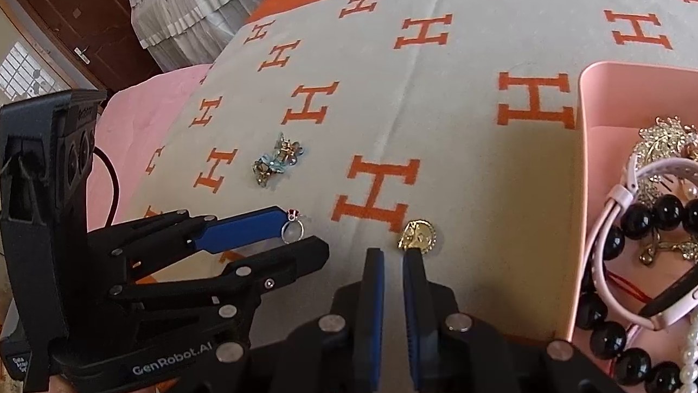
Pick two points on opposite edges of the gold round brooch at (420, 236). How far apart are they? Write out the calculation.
Physical size ≈ 1.8 cm
Edge pixels: (402, 233), (436, 239)
Apparent size = √((436 − 402)² + (239 − 233)²) = 35 px
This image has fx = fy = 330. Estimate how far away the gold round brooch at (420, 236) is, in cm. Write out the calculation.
Depth = focal length × physical size / apparent size = 330 × 1.8 / 35 = 17.0 cm
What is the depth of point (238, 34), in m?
0.45
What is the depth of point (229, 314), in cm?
10.0
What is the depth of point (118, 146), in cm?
85.8
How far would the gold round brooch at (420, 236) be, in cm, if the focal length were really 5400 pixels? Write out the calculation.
Depth = focal length × physical size / apparent size = 5400 × 1.8 / 35 = 277.7 cm
